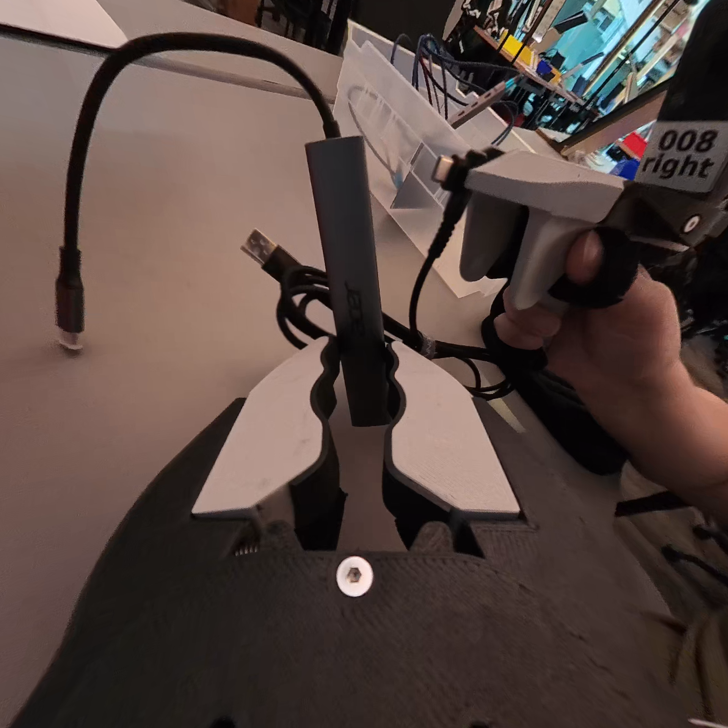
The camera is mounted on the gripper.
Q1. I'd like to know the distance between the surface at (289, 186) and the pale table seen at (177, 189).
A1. approximately 102 millimeters

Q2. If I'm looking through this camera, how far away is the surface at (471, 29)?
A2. approximately 3289 millimeters

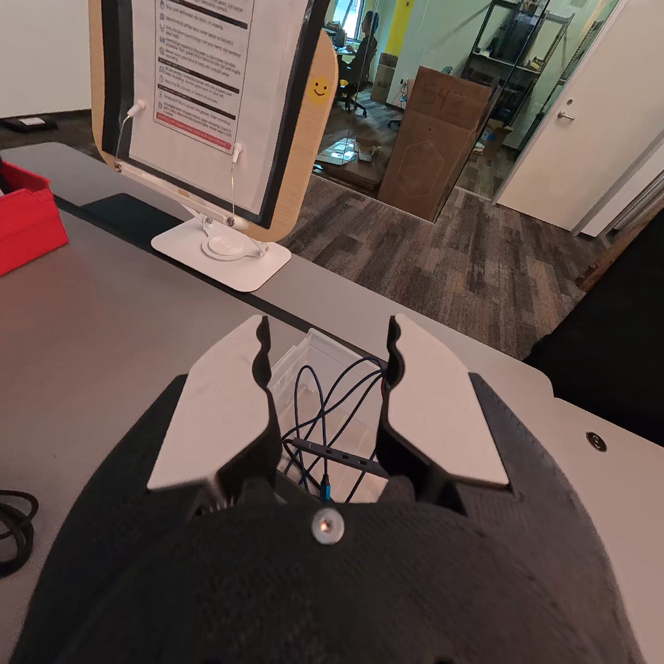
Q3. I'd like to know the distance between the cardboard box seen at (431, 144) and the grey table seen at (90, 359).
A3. approximately 2625 millimeters

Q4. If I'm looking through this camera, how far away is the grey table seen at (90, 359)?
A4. approximately 354 millimeters

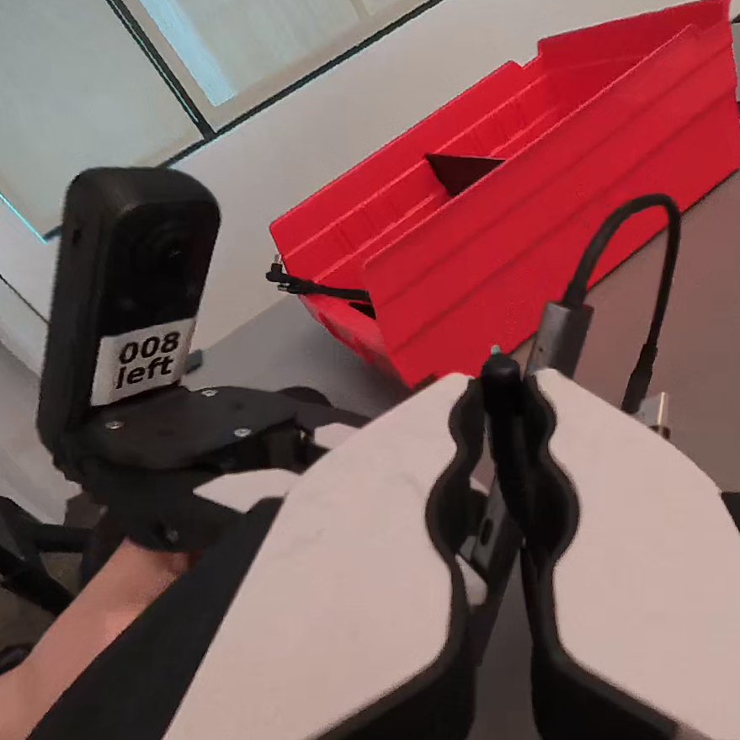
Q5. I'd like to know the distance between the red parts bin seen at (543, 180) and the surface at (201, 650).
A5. approximately 347 millimeters

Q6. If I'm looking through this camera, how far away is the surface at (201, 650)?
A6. approximately 77 millimeters

